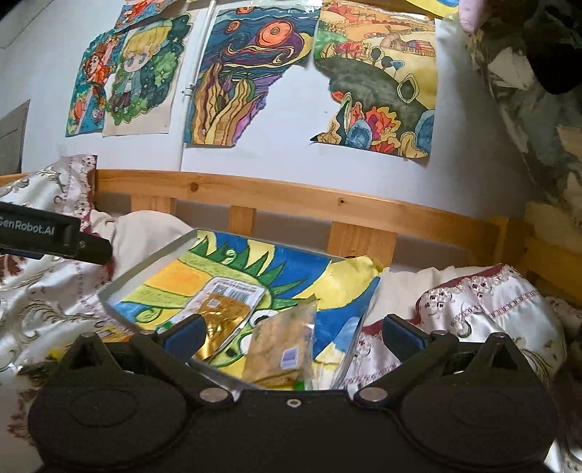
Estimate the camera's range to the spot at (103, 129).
around 58.8 cm
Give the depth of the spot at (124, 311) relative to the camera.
around 34.8 cm
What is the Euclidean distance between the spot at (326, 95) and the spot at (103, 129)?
around 63.0 cm
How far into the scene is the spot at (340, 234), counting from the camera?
around 47.4 cm
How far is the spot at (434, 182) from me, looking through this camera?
around 48.3 cm
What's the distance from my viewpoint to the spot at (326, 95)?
around 48.4 cm
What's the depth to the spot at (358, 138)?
around 49.4 cm
